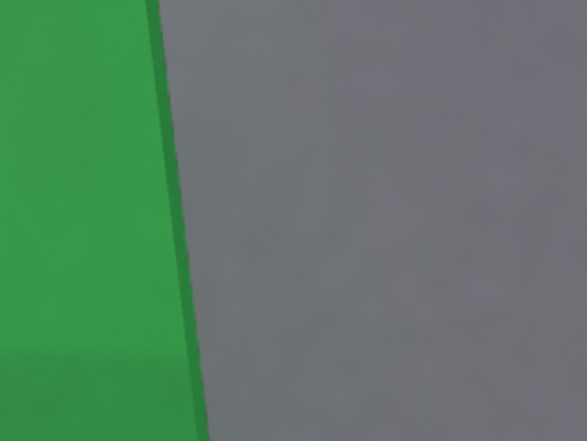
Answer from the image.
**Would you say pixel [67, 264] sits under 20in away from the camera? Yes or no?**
Yes

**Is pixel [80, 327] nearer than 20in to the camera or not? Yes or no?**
Yes

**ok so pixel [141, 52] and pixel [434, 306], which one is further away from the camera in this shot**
Pixel [434, 306]

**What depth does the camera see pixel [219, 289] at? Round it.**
42in

